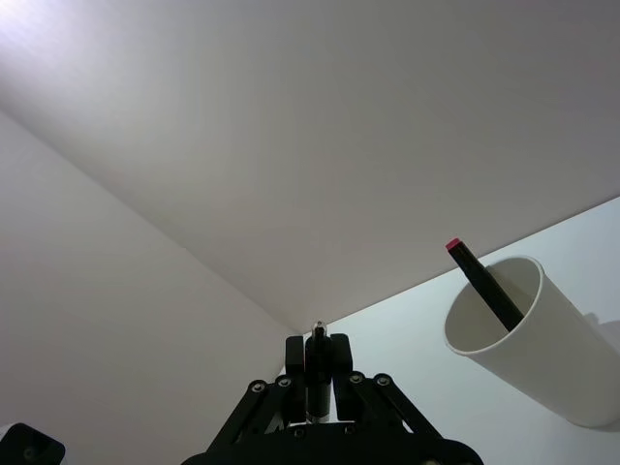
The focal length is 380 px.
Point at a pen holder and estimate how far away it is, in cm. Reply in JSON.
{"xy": [554, 357], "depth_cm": 24.8}
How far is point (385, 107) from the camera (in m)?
0.464
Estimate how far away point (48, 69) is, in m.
0.703
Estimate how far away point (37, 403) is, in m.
0.701
